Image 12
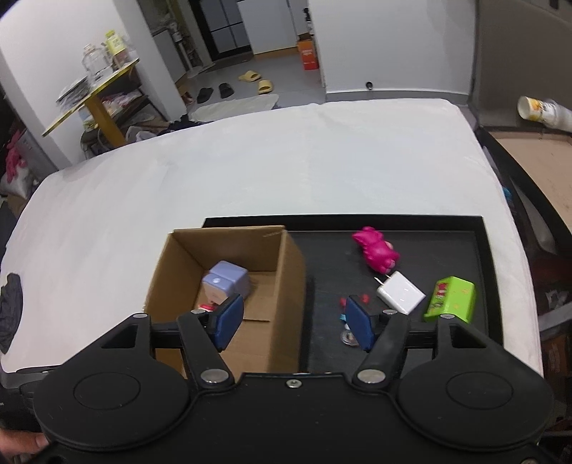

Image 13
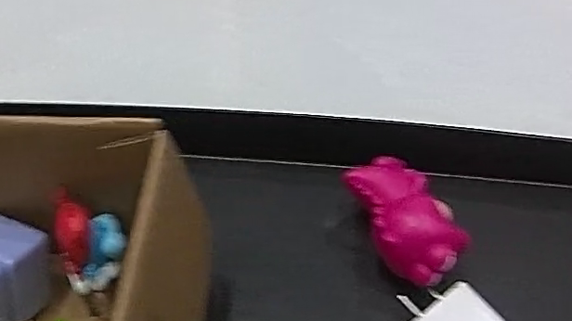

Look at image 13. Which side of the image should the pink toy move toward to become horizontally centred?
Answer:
left
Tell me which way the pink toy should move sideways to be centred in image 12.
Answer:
left
